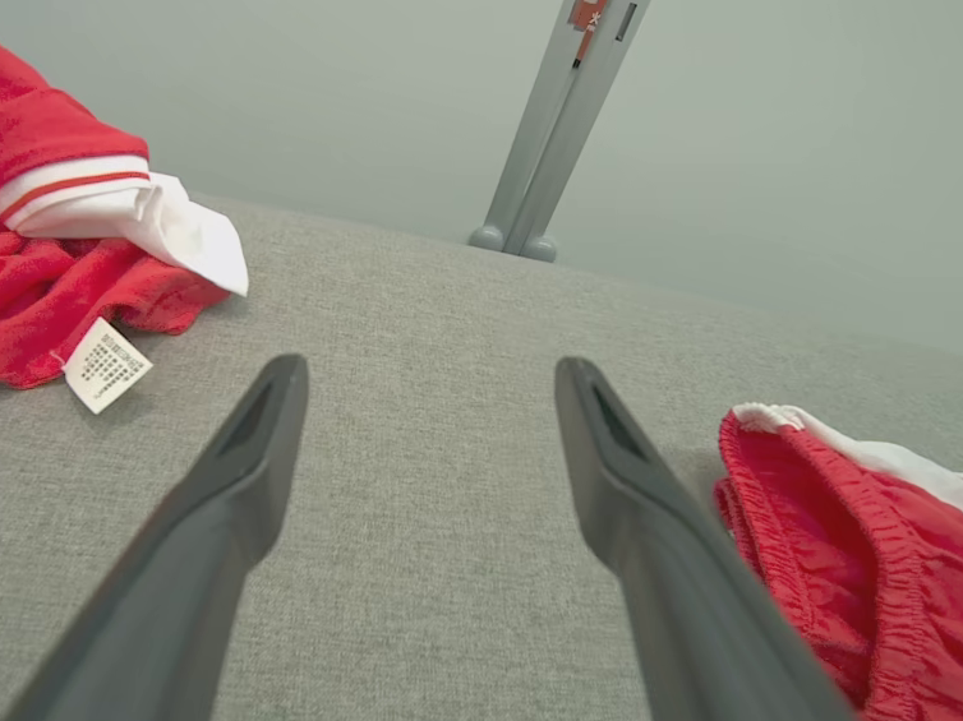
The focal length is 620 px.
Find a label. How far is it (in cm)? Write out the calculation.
Location: (109, 364)
Edges: (74, 393), (127, 341)
Span in the image = √((127 − 74)² + (393 − 341)²) = 74 px
Actual span ≈ 2.6 cm
Depth = focal length × actual span ÷ span in the image = 620 × 2.6 ÷ 74 = 21.8 cm
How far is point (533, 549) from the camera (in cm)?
23.3
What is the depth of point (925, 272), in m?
0.783
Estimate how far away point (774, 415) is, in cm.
24.4
